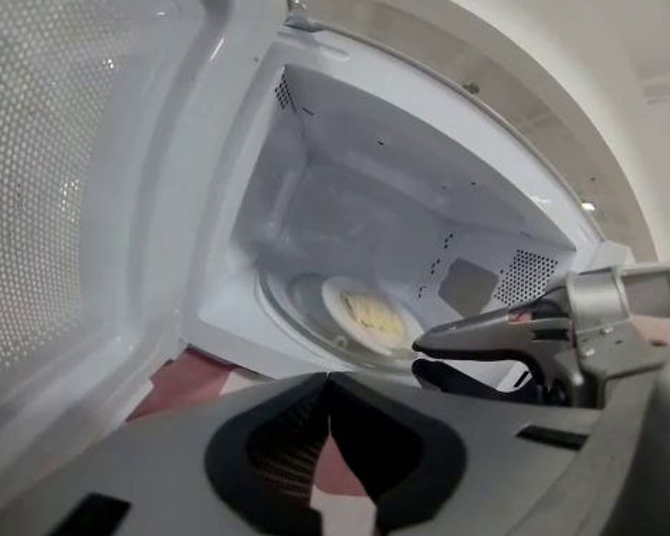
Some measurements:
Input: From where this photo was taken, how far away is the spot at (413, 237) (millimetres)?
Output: 387mm
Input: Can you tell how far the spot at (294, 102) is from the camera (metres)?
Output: 0.137m
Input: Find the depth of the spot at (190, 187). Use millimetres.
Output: 85mm
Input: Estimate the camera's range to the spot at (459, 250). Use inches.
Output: 12.8in
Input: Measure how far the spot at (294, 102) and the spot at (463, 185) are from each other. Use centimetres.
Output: 20.5cm
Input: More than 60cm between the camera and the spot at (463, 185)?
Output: No
